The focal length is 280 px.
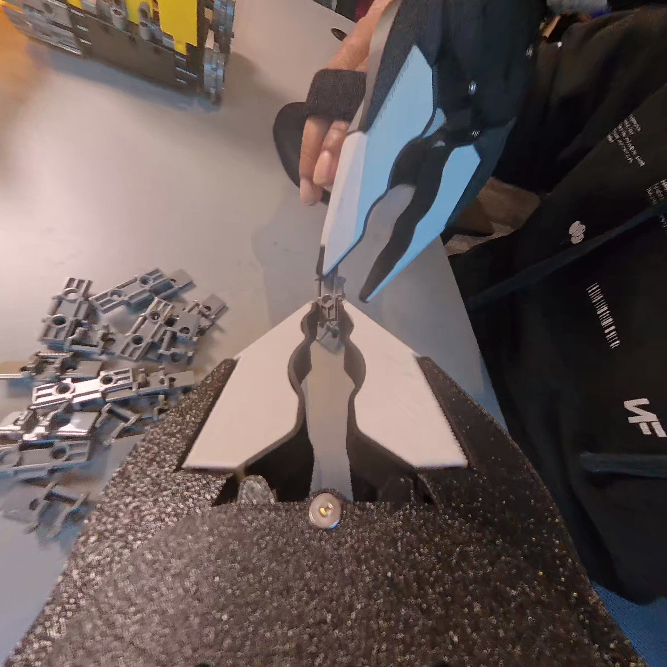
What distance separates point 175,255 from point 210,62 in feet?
0.582

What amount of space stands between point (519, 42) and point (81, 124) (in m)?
0.279

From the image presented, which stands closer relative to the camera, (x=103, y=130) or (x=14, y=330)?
(x=14, y=330)

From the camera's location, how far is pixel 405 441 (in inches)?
2.72

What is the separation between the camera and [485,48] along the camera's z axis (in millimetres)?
129

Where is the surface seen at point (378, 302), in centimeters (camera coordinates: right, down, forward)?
(3.9, -2.7, 24.0)

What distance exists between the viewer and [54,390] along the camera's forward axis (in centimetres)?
12.8

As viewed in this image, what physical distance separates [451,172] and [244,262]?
0.475 feet

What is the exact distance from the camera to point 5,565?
0.108 metres

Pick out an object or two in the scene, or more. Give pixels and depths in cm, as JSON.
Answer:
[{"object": "grey worktop", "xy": [144, 174], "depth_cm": 20.4}]

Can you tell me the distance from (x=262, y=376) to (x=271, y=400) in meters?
0.011

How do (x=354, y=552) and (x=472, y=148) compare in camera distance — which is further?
(x=472, y=148)

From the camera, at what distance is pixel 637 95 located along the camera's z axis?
225mm

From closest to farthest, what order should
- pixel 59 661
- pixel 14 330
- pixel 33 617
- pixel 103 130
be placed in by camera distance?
1. pixel 59 661
2. pixel 33 617
3. pixel 14 330
4. pixel 103 130

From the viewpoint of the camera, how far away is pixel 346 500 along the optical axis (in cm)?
16.5

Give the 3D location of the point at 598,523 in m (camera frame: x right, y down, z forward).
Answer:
(0.180, 0.129, 0.190)

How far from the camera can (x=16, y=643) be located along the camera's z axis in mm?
102

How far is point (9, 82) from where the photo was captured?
0.193 metres
